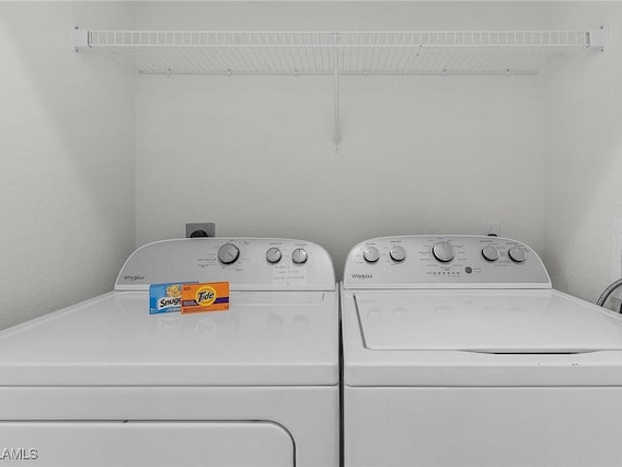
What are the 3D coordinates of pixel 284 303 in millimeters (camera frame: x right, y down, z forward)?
(-77, 200, 1165)

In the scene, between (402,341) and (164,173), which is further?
(164,173)

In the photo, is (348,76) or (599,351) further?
(348,76)

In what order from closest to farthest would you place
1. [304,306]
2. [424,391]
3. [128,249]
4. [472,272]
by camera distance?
[424,391], [304,306], [472,272], [128,249]

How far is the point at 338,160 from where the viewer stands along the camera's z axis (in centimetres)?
167

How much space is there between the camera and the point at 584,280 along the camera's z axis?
1372mm

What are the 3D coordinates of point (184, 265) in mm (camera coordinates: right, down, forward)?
(-426, 109, 1366)

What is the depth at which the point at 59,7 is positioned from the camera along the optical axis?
4.04ft

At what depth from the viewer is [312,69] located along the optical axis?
5.41 ft

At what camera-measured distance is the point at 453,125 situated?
1.66 m

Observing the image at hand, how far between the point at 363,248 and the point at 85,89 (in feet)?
3.52

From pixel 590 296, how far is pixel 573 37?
0.91 m

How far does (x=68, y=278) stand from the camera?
4.15 feet

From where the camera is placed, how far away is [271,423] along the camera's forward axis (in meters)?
0.68

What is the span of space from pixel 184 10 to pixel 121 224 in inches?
36.1

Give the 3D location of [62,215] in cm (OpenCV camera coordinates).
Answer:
(-75, -5, 123)

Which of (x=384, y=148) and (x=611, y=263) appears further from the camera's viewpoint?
(x=384, y=148)

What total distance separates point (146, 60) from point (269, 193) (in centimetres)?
72

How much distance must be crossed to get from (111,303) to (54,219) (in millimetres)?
297

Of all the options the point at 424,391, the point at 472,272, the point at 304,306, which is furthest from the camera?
the point at 472,272

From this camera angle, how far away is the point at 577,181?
141cm

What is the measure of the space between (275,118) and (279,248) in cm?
60

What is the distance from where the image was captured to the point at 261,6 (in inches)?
65.8
